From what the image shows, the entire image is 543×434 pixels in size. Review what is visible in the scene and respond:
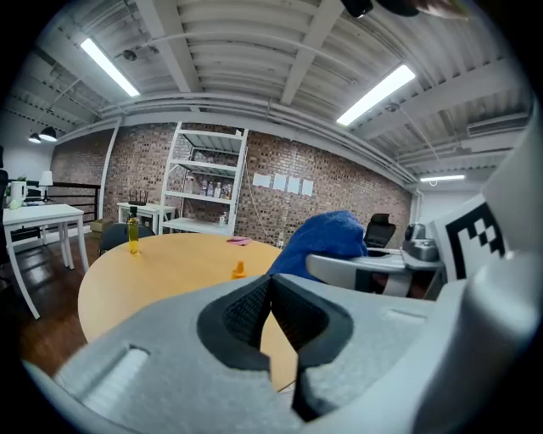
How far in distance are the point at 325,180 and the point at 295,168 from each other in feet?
2.263

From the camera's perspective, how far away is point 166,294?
270 millimetres

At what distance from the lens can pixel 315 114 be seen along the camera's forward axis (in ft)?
6.739

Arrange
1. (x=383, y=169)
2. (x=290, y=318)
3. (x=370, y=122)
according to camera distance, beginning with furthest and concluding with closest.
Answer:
(x=383, y=169), (x=370, y=122), (x=290, y=318)

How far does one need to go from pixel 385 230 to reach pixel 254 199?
82.85 inches

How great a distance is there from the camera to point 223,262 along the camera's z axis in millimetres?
562

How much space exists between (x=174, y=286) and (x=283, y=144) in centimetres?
253.5

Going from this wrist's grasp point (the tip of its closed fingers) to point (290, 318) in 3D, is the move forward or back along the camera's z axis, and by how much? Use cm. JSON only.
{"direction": "back", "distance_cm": 3.1}

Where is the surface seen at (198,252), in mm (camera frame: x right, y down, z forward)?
(-375, 194, 603)

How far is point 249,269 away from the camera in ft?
1.800

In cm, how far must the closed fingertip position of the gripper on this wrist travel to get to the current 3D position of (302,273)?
4.5

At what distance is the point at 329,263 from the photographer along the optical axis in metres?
0.113

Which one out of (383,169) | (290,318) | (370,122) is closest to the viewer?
(290,318)

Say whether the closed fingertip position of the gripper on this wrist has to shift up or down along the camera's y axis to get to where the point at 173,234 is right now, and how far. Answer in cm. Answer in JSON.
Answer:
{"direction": "down", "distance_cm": 8.0}

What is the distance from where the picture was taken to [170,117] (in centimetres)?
174.1

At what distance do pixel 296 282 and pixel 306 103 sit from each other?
2.782 m

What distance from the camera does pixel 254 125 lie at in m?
2.088

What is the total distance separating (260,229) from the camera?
2.315m

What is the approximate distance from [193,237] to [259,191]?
5.229 feet

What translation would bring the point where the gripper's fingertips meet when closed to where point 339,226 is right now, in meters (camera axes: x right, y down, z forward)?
(0.062, -0.041, 0.011)

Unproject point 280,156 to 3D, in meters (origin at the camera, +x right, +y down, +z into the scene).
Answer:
(0.174, -1.090, 2.244)

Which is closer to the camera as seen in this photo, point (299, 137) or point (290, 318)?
point (290, 318)

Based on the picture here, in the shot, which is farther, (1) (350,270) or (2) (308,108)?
(2) (308,108)

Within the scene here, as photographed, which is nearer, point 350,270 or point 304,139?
point 350,270

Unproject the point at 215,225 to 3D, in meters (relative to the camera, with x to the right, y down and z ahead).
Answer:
(-0.830, 0.164, 1.840)

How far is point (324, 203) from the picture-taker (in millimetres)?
2498

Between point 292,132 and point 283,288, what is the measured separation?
2735mm
